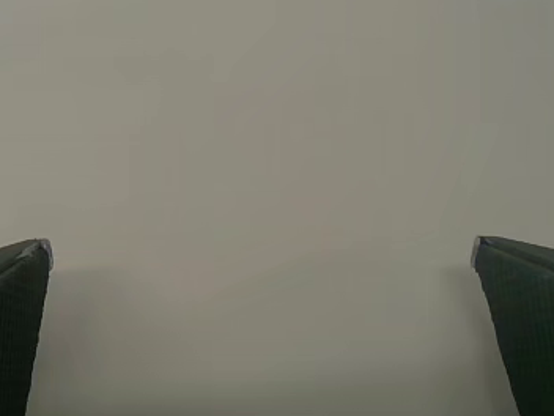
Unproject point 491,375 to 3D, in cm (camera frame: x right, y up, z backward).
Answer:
(3.4, -2.7, -10.4)

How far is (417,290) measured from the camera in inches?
4.40

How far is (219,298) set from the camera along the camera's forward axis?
0.108 meters

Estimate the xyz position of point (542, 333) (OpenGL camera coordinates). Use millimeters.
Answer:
(34, -16, -84)

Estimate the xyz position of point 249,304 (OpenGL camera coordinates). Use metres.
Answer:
(-0.005, -0.017, -0.108)

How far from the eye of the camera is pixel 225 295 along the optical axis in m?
0.108

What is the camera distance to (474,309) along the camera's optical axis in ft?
0.364

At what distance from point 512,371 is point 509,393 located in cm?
1.3

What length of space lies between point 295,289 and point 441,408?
0.099 feet

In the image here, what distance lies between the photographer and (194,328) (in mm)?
104

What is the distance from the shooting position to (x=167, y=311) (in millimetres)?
105

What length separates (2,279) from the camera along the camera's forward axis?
0.075 meters

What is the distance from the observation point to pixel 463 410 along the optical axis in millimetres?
100

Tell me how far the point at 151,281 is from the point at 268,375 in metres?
0.026

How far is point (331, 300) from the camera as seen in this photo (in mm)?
110
